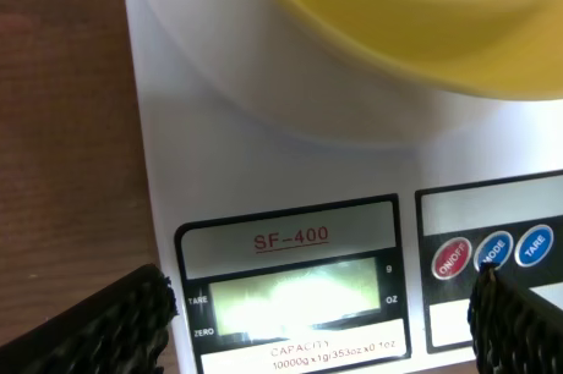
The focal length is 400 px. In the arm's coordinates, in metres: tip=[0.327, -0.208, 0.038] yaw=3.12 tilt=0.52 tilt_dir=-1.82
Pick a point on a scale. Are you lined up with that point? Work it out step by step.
Scale: at (348, 182)
Spot straight below the gripper: (310, 268)
Offset right in the picture ≈ 0.011 m
Offset up in the picture ≈ 0.026 m
Picture right, in the arm's axes = (cos(yaw), sin(yaw)) = (cos(3.12), sin(3.12)) = (-1.000, 0.022)
Picture up, in the arm's axes = (-sin(yaw), cos(yaw)) = (-0.022, -1.000)
Move = offset right × picture right + offset up × picture up = 0.011 × (-1.000, 0.022) + 0.026 × (-0.022, -1.000) = (-0.012, -0.026) m
Goal = tip + move = (0.327, -0.208) + (-0.012, -0.026) = (0.315, -0.234) m
Distance to move = √((-0.012)² + (-0.026)²) = 0.029 m
Lined up (within 0.02 m)? 0.029 ≥ 0.02, so no
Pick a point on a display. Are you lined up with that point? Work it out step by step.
Display: at (271, 306)
Spot straight below the gripper: (310, 268)
Offset right in the picture ≈ -0.012 m
Offset up in the picture ≈ -0.012 m
Picture right, in the arm's axes = (cos(yaw), sin(yaw)) = (cos(3.12), sin(3.12)) = (-1.000, 0.022)
Picture up, in the arm's axes = (-sin(yaw), cos(yaw)) = (-0.022, -1.000)
Move = offset right × picture right + offset up × picture up = -0.012 × (-1.000, 0.022) + (-0.012) × (-0.022, -1.000) = (0.012, 0.012) m
Goal = tip + move = (0.327, -0.208) + (0.012, 0.012) = (0.339, -0.196) m
Distance to move = √(0.012² + 0.012²) = 0.017 m
Lined up (within 0.02 m)? 0.017 < 0.02, so yes
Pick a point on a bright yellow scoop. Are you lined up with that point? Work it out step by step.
Bright yellow scoop: at (495, 15)
Spot straight below the gripper: (310, 268)
Offset right in the picture ≈ 0.046 m
Offset up in the picture ≈ 0.072 m
Picture right, in the arm's axes = (cos(yaw), sin(yaw)) = (cos(3.12), sin(3.12)) = (-1.000, 0.022)
Picture up, in the arm's axes = (-sin(yaw), cos(yaw)) = (-0.022, -1.000)
Move = offset right × picture right + offset up × picture up = 0.046 × (-1.000, 0.022) + 0.072 × (-0.022, -1.000) = (-0.048, -0.071) m
Goal = tip + move = (0.327, -0.208) + (-0.048, -0.071) = (0.279, -0.279) m
Distance to move = √((-0.048)² + (-0.071)²) = 0.086 m
Lined up (within 0.02 m)? 0.086 ≥ 0.02, so no
